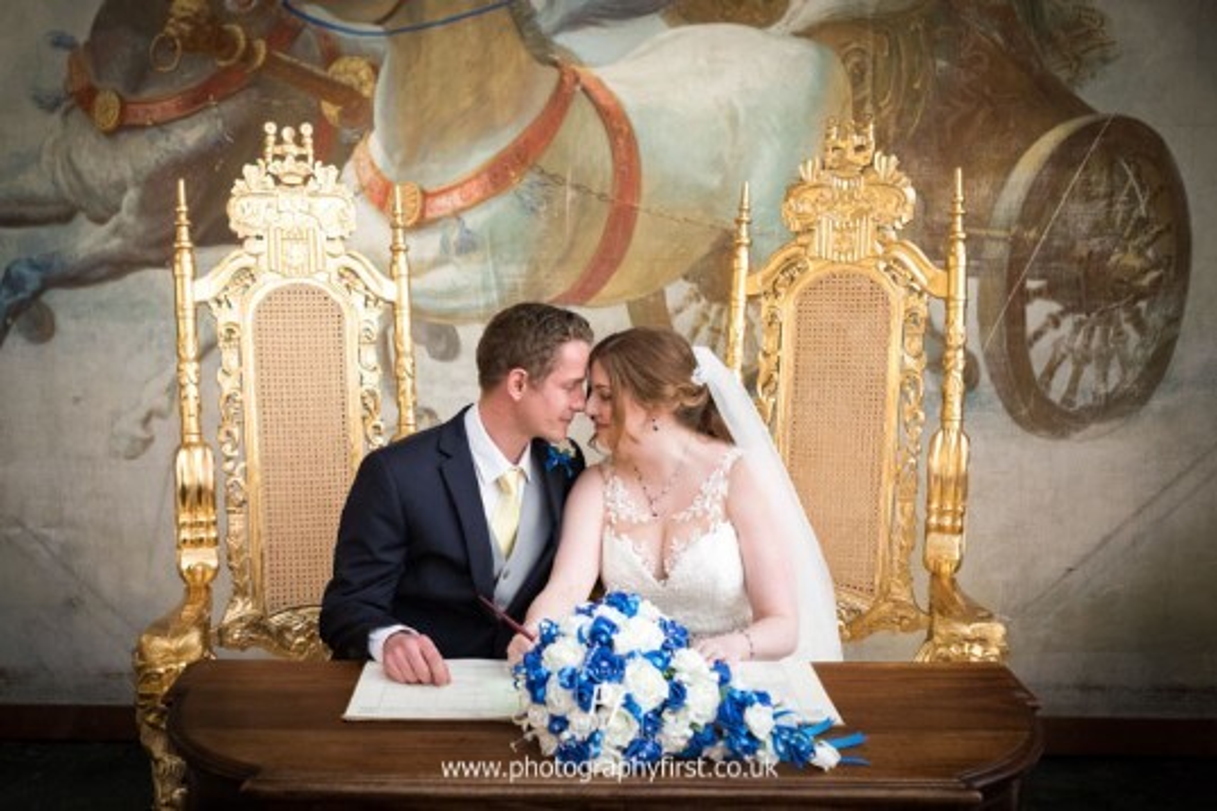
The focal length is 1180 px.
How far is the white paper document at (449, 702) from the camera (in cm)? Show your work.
Opposite edges: (351, 693), (518, 693)
Physical span: about 32.3 cm
Span in pixels = 518 - 351 = 167 px
Depth = focal length * physical span / span in pixels = 1180 * 32.3 / 167 = 228.2 cm
